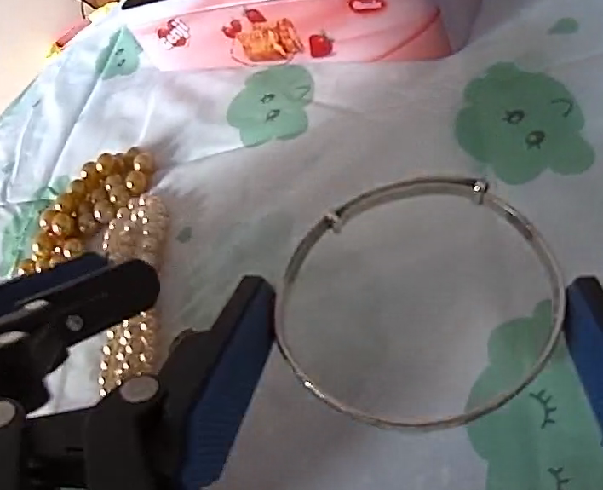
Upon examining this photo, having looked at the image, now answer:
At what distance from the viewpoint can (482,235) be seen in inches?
5.81

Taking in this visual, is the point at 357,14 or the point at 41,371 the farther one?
the point at 357,14

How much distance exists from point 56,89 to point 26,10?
1.217 metres

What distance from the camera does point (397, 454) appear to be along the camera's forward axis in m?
0.125

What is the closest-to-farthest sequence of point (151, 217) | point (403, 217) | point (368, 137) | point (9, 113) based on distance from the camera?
1. point (403, 217)
2. point (368, 137)
3. point (151, 217)
4. point (9, 113)

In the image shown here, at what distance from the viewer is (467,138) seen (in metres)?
0.170

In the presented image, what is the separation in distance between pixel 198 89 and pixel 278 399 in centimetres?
17.7

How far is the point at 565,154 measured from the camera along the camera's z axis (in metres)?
0.146

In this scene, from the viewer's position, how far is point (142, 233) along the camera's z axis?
0.207 metres

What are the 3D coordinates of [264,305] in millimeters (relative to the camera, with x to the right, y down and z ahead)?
(-8, 13, 116)

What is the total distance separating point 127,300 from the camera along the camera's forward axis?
16.8 centimetres

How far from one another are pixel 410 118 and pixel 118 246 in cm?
12.8

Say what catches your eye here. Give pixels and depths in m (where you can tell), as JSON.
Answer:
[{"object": "thin silver bangle", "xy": [343, 399]}, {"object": "tin", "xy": [292, 30], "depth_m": 0.223}]

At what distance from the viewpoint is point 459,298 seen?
0.462 feet

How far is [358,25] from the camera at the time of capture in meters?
0.205

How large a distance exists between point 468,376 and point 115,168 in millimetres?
186

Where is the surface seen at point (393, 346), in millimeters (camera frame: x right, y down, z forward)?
(25, 29, 143)

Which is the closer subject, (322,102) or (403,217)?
(403,217)
